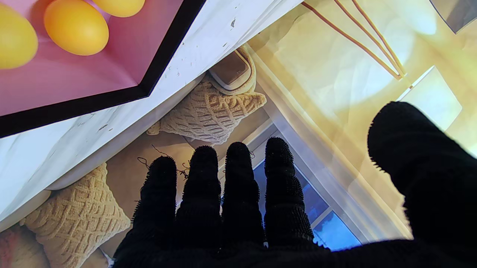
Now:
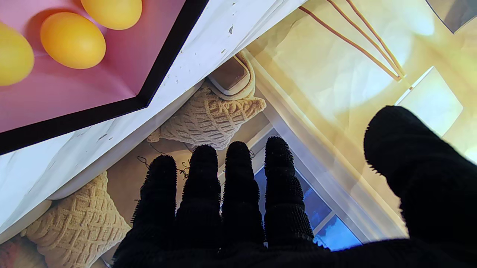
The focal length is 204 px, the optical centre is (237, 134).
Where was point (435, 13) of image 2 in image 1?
[438, 13]
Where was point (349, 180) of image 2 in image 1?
[347, 177]
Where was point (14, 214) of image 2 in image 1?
[14, 203]
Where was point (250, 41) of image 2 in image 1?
[252, 36]
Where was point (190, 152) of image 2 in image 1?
[190, 149]
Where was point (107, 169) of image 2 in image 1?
[106, 161]
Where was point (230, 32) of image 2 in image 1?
[232, 25]
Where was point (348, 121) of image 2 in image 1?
[347, 119]
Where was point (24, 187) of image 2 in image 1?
[24, 175]
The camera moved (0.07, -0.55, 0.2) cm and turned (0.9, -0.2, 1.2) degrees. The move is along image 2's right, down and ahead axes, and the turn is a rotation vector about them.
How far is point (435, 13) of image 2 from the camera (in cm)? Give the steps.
Match in image 1: (438, 13)
Lens distortion: too large to triangulate
Depth ≈ 68.9 cm
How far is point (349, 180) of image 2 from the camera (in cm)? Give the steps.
Match in image 1: (347, 177)
Lens distortion: small
With the camera's turn undone = (347, 177) rotated by (-0.9, 0.2, -1.2) degrees = (349, 178)
Parallax in y = 178 - 180 = -2 px, too small to triangulate
Depth ≈ 54.8 cm
